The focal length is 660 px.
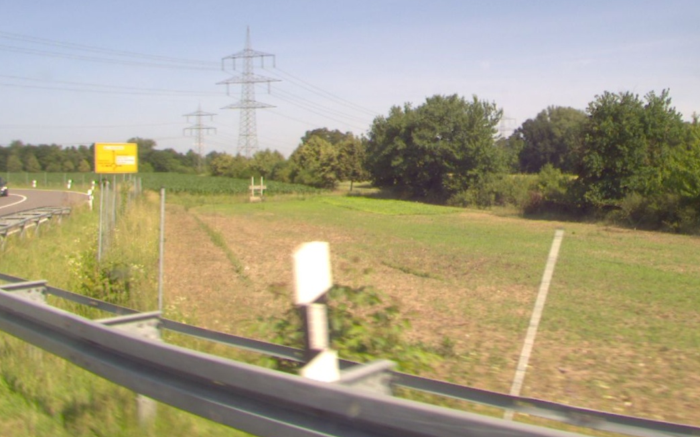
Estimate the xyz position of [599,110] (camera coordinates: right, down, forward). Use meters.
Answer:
(14.06, -5.81, 35.37)

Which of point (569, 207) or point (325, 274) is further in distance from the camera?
point (569, 207)

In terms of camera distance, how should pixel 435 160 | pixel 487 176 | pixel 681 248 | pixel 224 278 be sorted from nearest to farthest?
1. pixel 224 278
2. pixel 681 248
3. pixel 487 176
4. pixel 435 160

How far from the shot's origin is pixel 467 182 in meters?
52.6

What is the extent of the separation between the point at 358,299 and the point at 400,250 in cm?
916

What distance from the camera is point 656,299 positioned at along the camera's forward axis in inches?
481

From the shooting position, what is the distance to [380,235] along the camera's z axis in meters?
29.8

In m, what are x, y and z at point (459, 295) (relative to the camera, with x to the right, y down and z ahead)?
(2.25, 1.52, 13.34)

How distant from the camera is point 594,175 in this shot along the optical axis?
36447 millimetres

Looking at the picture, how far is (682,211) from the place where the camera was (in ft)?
90.5

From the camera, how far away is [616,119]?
120ft

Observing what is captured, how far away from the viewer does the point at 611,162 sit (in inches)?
1353

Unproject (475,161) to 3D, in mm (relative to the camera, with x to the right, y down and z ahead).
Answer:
(10307, -4452, 52954)

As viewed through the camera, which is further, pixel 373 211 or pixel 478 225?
pixel 373 211

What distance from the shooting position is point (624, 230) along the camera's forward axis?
29053 mm

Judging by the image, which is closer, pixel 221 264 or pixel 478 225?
pixel 221 264

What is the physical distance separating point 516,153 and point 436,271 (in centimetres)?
3876

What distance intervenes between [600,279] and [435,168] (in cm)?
4208

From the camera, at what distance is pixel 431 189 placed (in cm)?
5711

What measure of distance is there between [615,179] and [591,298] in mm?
23570

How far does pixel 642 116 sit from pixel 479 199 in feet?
55.1

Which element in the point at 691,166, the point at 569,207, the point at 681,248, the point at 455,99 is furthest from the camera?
the point at 455,99

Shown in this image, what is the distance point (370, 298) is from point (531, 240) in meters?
13.3
